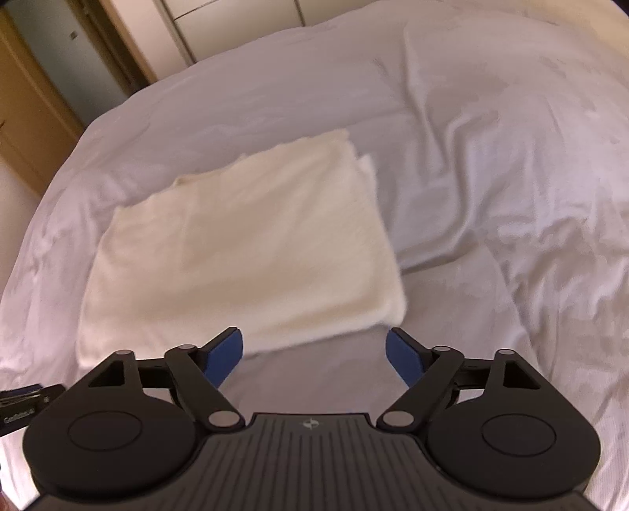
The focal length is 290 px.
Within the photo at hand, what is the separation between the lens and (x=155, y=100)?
25.11 inches

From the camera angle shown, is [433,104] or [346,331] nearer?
[346,331]

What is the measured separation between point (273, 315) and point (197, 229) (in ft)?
0.525

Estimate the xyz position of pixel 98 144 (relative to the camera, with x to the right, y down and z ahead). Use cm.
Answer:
(-61.4, -35.7, 63.3)

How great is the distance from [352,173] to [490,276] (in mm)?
175

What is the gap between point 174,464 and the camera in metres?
0.041

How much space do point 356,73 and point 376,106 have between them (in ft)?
0.385

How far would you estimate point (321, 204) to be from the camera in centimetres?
29.7

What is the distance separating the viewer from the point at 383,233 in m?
0.270

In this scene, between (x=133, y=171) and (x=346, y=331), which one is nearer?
(x=346, y=331)

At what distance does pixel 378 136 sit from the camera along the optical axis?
33.1 centimetres

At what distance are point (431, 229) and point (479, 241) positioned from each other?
0.160 ft

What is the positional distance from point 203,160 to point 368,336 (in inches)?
13.88

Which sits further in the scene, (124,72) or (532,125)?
(124,72)

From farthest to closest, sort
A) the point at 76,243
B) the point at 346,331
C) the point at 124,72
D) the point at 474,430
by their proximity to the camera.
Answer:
the point at 124,72
the point at 76,243
the point at 346,331
the point at 474,430

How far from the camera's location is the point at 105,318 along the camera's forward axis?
12.25 inches

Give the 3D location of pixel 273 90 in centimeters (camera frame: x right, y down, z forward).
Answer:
(-6.6, -31.8, 45.9)

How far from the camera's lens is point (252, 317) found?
263mm

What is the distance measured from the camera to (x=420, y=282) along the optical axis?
0.804 feet

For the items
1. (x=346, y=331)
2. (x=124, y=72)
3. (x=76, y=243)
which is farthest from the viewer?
(x=124, y=72)

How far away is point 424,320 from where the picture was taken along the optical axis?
229 millimetres

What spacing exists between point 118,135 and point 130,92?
2367 millimetres

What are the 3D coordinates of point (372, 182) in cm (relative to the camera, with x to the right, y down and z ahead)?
(6.5, -8.8, 29.4)
